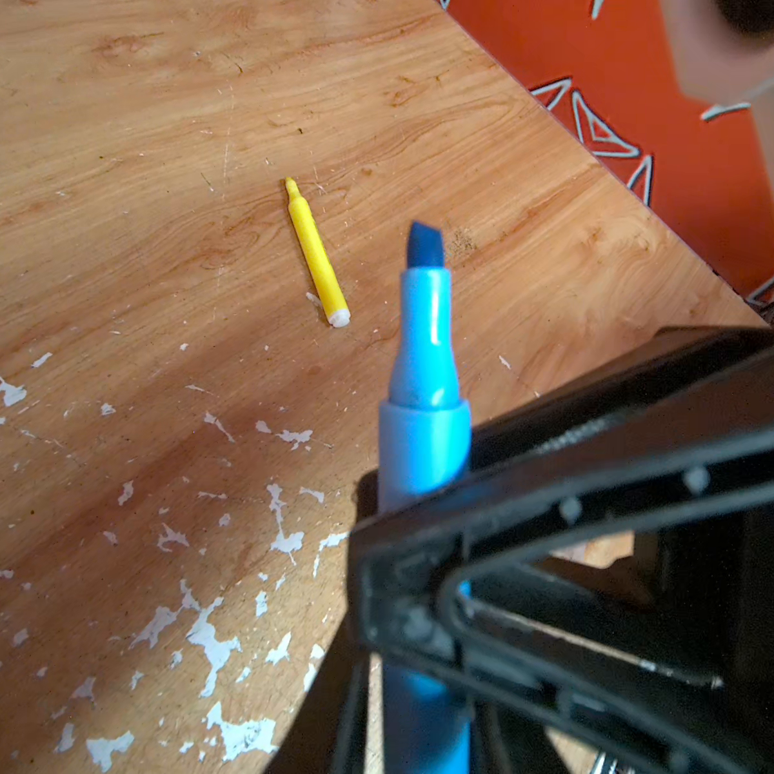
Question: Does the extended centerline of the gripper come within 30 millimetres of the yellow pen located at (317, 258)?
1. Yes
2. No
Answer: 2. No

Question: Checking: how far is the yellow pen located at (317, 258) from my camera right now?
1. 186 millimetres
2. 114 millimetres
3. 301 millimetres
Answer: 3. 301 millimetres

